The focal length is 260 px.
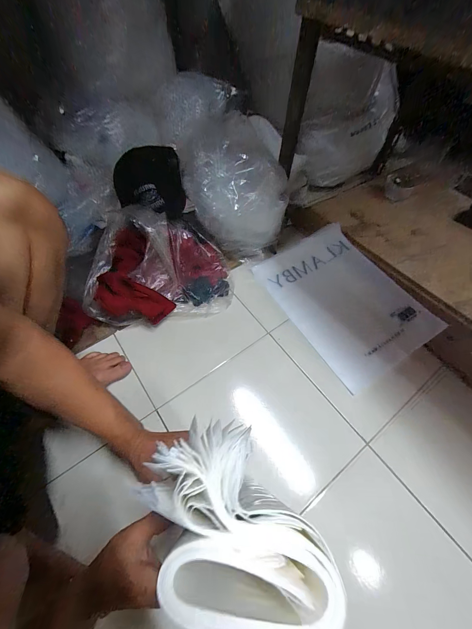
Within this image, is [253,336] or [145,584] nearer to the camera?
[145,584]

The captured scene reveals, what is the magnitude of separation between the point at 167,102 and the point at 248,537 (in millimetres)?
999

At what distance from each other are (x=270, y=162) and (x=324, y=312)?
0.377 m

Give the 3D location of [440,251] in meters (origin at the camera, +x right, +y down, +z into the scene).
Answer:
(0.621, -0.193, 0.780)

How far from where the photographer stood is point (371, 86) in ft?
2.309

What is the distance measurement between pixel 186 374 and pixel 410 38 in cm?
94.6

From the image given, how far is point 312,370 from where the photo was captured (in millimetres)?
623

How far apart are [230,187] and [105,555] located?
0.615 meters

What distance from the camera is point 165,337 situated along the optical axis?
2.090 feet

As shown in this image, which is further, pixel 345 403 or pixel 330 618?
pixel 345 403

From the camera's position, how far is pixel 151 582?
0.871 ft

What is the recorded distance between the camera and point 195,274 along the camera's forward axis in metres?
0.661

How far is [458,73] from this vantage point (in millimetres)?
702

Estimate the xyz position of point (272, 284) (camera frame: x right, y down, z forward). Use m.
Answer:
(0.101, -0.082, 0.700)

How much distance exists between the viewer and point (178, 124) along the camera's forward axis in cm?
79.7

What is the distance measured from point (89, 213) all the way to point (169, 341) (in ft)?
1.488

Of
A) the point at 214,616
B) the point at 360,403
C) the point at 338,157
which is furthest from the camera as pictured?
the point at 338,157

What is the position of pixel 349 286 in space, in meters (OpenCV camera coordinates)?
(0.307, -0.076, 0.695)

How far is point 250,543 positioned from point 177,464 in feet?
0.262

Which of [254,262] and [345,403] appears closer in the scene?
[345,403]

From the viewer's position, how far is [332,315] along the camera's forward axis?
26.08 inches

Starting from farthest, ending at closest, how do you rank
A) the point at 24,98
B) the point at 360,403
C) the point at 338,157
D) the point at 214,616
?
1. the point at 338,157
2. the point at 24,98
3. the point at 360,403
4. the point at 214,616

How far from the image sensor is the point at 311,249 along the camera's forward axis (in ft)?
2.446
